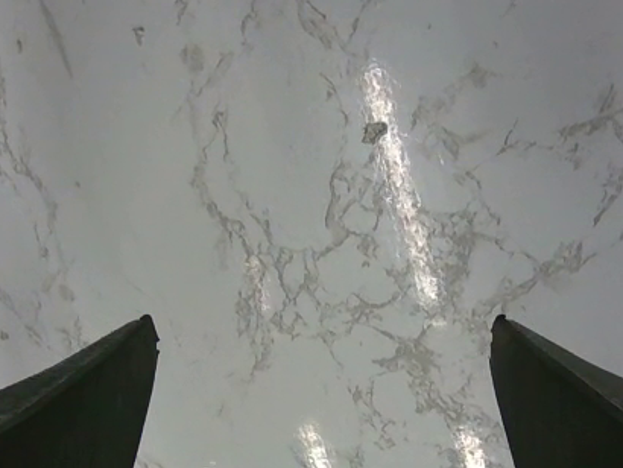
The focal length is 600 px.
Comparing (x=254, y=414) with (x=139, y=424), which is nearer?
(x=139, y=424)

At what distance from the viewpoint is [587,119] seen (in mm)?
221

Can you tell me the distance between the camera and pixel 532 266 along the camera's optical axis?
252 mm

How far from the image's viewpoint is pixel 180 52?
28.8 centimetres

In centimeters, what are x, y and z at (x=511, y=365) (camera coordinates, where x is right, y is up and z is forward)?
(4.5, -3.0, 13.2)

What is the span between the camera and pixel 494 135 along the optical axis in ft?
0.782

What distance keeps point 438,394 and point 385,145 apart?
12.9cm

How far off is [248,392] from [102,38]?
0.212 meters

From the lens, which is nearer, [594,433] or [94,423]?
[594,433]

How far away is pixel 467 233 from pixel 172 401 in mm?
234

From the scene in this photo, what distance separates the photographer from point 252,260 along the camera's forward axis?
1.037 ft

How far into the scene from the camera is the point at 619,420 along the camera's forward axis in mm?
82

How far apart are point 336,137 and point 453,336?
10.9 centimetres

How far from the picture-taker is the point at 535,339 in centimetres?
12.3

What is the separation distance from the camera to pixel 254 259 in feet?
1.034

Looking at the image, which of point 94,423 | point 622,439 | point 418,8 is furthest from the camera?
point 418,8

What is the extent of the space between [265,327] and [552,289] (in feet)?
0.505

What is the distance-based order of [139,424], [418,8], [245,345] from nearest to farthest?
[139,424]
[418,8]
[245,345]

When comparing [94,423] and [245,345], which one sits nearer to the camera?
[94,423]

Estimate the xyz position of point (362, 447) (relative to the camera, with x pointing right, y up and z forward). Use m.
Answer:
(0.029, -0.121, 0.333)

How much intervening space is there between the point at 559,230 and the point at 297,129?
123 millimetres

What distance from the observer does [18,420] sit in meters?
0.087

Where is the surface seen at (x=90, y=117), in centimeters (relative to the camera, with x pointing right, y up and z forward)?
(-12.0, 6.3, 32.8)
